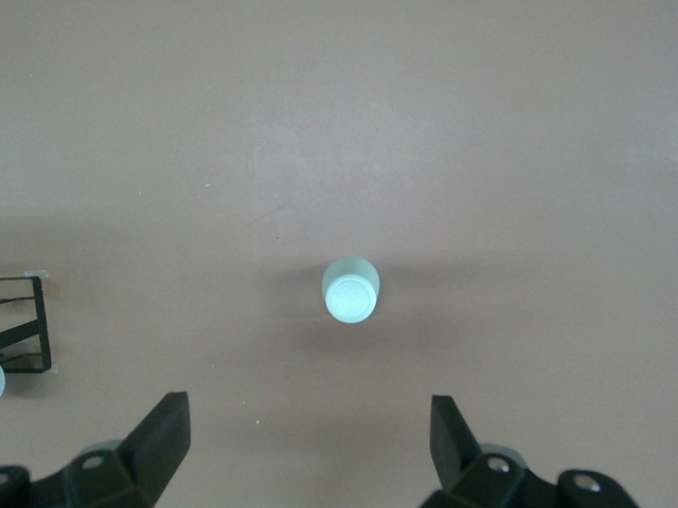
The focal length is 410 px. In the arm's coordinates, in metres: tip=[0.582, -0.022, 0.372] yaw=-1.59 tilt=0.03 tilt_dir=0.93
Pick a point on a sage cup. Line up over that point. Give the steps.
Sage cup: at (351, 289)
Where the gripper would land: (335, 284)
Gap right in the image ≈ 0.017 m
Gap up in the image ≈ -0.007 m
Image right, in the arm's axes = (cos(yaw), sin(yaw)) = (cos(-1.59), sin(-1.59)) = (-0.019, -1.000)
Image up, in the arm's axes = (-sin(yaw), cos(yaw)) = (1.000, -0.019)
Move = gap right × image right + gap up × image up = 0.017 × (-0.019, -1.000) + (-0.007) × (1.000, -0.019) = (-0.007, -0.017) m
Goal = tip + move = (0.582, -0.022) + (-0.007, -0.017) = (0.575, -0.039) m
Length of the move = √((-0.007)² + (-0.017)²) = 0.018 m
Lined up to begin with (within 0.02 m)? 0.018 < 0.02, so yes
